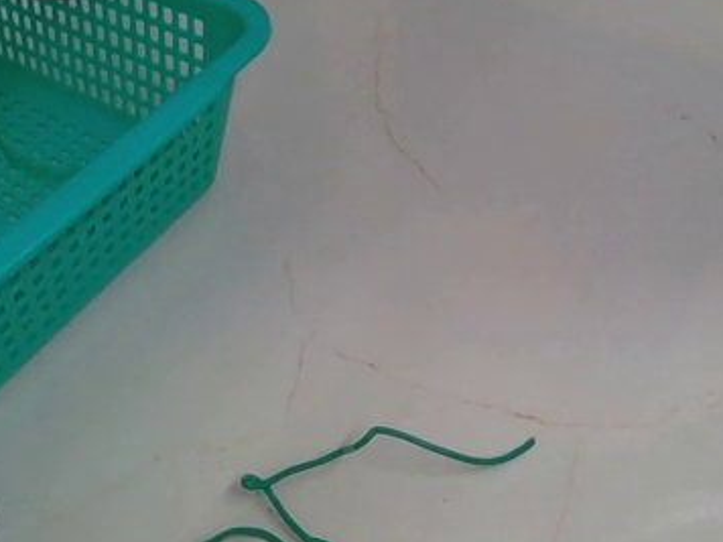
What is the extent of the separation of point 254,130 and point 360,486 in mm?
240

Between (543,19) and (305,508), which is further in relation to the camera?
(543,19)

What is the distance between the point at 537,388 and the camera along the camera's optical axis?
37.7 centimetres

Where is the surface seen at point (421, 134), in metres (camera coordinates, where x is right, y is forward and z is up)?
(0.037, 0.490, 0.084)

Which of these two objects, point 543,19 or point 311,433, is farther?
point 543,19

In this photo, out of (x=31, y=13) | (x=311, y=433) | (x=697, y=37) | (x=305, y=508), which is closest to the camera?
(x=305, y=508)

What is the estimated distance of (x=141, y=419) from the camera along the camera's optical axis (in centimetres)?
36.8

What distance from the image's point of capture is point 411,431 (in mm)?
364

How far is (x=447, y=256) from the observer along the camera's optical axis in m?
0.428

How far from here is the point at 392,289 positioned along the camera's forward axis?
0.414 metres

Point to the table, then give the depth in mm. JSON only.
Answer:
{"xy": [581, 153], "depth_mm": 479}

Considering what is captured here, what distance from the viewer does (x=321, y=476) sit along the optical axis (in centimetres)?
35.1

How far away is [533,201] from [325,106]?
0.485ft

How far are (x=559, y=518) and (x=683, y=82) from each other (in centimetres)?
32.4

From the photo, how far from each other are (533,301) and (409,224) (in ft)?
0.268

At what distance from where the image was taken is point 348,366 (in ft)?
1.263

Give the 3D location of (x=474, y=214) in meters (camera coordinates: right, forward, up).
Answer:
(0.063, 0.448, 0.032)

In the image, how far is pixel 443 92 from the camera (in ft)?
1.694
